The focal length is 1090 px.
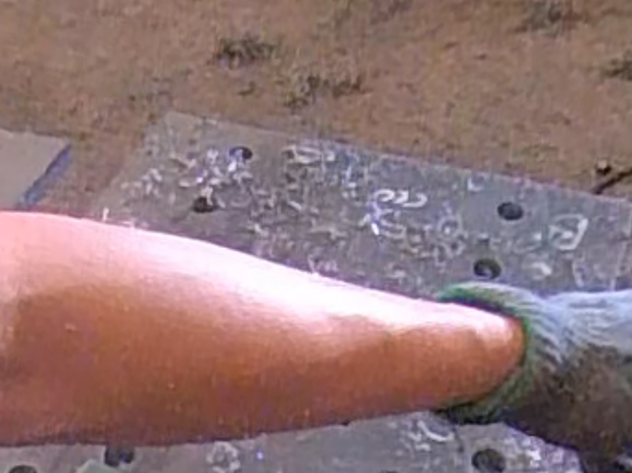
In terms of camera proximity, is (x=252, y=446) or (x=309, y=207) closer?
(x=252, y=446)

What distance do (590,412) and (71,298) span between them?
242 millimetres

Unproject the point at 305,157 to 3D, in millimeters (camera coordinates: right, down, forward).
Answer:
(-10, -77, 1076)

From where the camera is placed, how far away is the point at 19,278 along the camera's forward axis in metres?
0.335

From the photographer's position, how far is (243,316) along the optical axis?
0.378 metres

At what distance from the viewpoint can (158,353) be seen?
1.190 feet

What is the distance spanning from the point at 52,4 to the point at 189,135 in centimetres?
183.5

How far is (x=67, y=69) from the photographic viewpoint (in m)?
2.776

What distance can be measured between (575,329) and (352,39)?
7.236 ft

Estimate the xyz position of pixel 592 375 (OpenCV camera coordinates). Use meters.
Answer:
(0.115, 0.058, 0.462)

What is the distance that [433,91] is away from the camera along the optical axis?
8.462 feet

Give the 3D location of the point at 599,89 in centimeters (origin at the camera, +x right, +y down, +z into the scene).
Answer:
(64.6, -33.5, 255.0)

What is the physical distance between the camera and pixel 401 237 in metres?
1.006

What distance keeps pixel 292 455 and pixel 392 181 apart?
310 millimetres

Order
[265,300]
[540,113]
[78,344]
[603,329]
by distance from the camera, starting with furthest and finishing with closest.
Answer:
[540,113] > [603,329] > [265,300] > [78,344]

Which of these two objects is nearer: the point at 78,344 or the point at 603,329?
the point at 78,344

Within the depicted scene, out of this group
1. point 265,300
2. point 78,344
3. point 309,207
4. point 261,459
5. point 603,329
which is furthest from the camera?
point 309,207

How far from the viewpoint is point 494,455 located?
0.805 m

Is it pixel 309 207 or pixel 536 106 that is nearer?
pixel 309 207

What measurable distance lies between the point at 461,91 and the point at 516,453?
6.160ft

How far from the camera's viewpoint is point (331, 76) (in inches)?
100.09

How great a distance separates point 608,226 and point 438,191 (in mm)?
153

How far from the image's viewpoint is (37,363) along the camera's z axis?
343 millimetres
